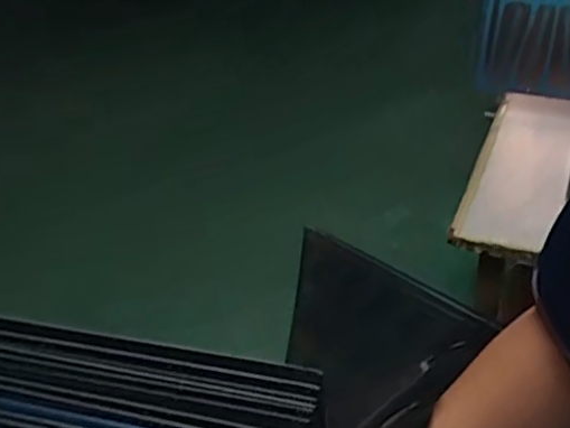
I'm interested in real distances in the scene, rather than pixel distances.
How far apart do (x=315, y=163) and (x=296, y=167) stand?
7.6 centimetres

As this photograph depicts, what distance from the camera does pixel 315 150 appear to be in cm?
122.3

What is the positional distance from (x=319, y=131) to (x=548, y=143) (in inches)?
17.15

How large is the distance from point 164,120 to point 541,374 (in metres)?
0.511

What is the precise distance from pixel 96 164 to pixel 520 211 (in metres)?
0.487

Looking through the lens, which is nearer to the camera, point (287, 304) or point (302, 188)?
point (302, 188)

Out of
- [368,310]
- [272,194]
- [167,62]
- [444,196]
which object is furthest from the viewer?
[444,196]

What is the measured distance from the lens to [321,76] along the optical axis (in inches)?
43.34

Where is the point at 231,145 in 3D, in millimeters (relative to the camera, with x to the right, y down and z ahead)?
(-74, -95, 964)

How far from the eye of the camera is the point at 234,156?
39.42 inches

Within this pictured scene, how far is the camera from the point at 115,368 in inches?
29.61

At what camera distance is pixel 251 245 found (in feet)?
4.119

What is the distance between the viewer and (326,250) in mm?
863

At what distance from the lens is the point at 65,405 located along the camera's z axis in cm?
71.7

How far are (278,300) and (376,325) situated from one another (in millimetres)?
617

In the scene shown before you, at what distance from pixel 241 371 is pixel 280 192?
1.633ft

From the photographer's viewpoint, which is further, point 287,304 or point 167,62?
point 287,304

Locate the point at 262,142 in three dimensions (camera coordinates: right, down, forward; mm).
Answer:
(-33, -106, 1043)

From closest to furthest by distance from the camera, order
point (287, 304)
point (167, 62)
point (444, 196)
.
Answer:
point (167, 62) → point (287, 304) → point (444, 196)

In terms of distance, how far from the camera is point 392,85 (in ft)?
4.702

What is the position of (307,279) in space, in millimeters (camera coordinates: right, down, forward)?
(29, 85, 910)

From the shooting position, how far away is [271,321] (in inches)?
57.30

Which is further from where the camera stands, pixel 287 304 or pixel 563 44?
pixel 287 304
